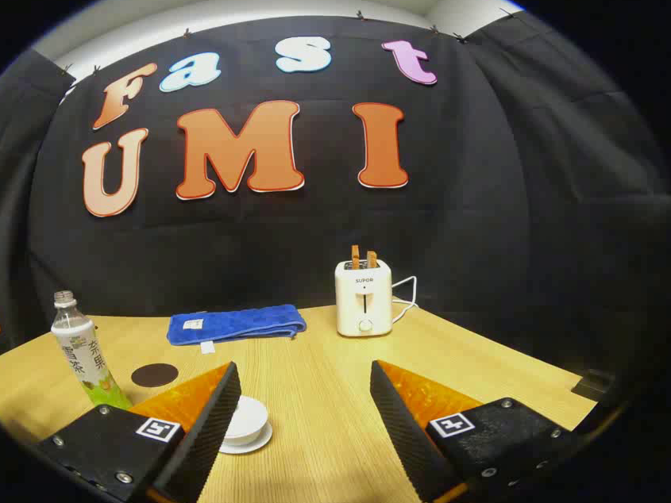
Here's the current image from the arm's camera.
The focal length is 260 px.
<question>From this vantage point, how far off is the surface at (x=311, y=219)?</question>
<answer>72.3 cm</answer>
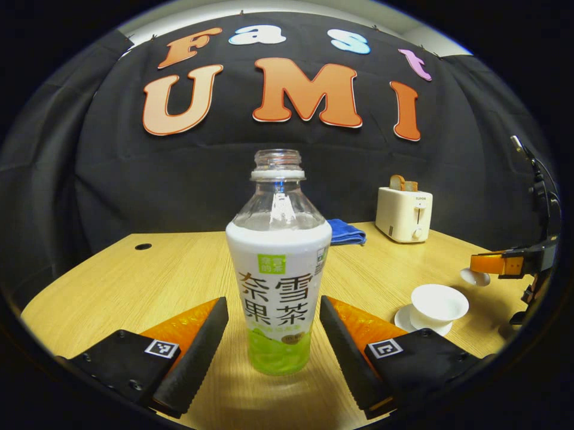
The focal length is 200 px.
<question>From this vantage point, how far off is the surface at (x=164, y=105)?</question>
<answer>46.8 cm</answer>
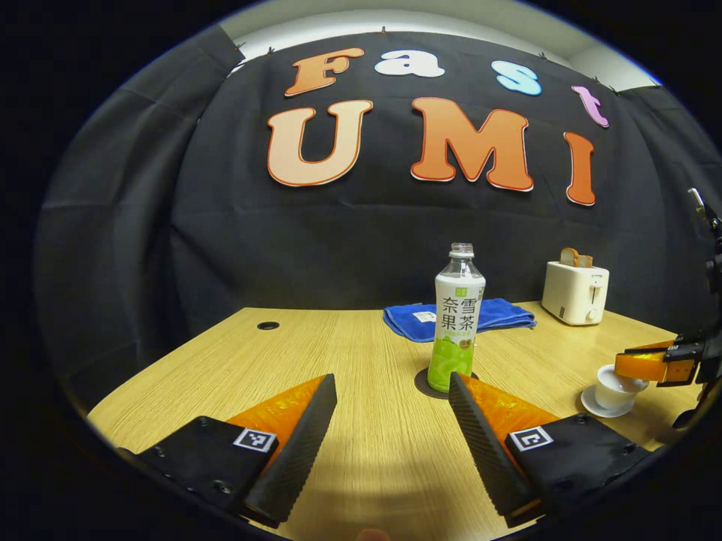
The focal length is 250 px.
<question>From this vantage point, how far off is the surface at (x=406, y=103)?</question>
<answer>53.9 cm</answer>
